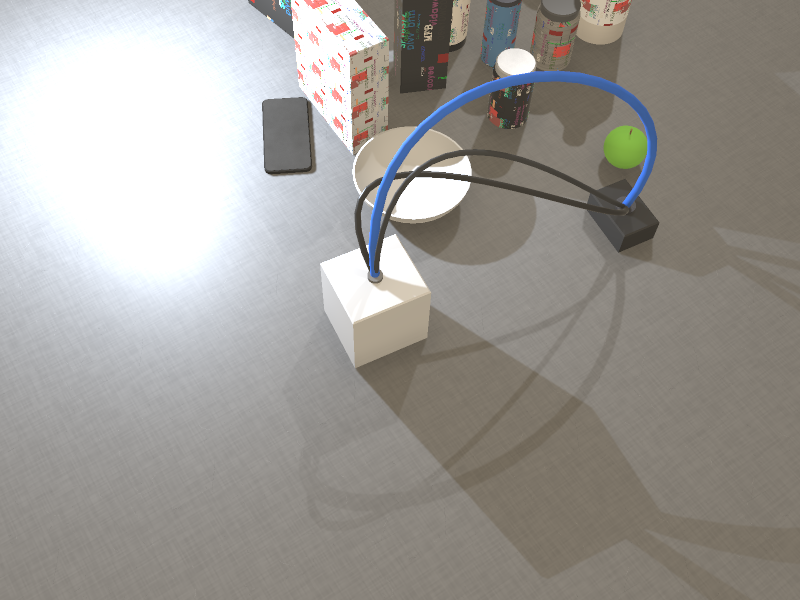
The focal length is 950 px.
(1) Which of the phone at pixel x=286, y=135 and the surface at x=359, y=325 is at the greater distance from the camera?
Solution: The phone at pixel x=286, y=135
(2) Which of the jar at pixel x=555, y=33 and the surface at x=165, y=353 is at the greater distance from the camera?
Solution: The jar at pixel x=555, y=33
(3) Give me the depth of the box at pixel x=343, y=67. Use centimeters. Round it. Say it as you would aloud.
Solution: One hundred thirty-one centimetres
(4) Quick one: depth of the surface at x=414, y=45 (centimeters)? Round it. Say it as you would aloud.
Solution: One hundred forty-three centimetres
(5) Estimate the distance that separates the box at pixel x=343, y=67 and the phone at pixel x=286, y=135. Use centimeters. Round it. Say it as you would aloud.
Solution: Eighteen centimetres
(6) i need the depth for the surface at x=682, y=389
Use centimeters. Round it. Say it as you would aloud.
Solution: One hundred twenty-four centimetres
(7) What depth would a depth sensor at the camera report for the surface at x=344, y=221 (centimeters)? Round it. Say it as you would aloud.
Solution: One hundred thirty-eight centimetres
